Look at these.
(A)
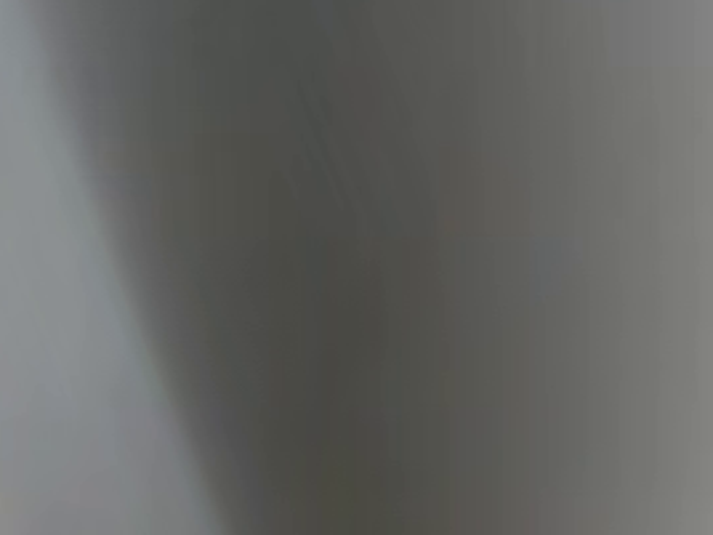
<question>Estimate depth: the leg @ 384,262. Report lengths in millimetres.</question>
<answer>51 mm</answer>
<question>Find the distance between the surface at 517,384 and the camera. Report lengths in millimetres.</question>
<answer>53 mm</answer>
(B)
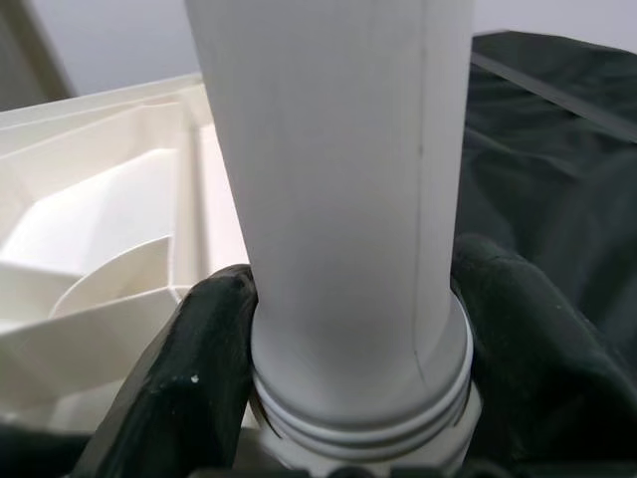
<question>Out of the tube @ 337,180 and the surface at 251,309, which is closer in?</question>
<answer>the tube @ 337,180</answer>
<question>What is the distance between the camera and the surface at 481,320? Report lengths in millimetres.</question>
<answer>67 mm</answer>
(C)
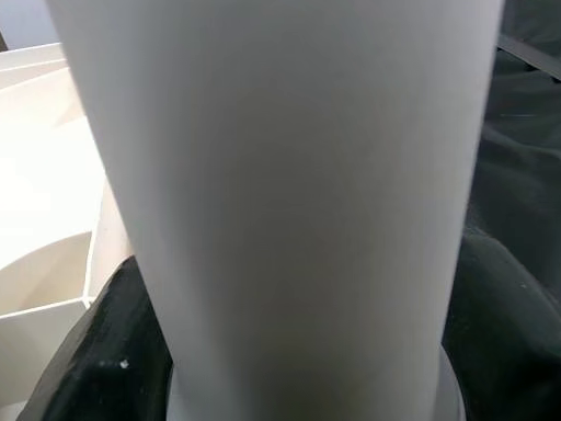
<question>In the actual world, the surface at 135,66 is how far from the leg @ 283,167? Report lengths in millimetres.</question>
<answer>19 mm</answer>
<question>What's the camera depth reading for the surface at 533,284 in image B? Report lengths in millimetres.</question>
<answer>65 mm</answer>
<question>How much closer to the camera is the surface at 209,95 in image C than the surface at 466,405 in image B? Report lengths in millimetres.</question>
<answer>25 mm</answer>
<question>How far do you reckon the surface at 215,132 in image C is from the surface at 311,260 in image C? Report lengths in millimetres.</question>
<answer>19 mm</answer>
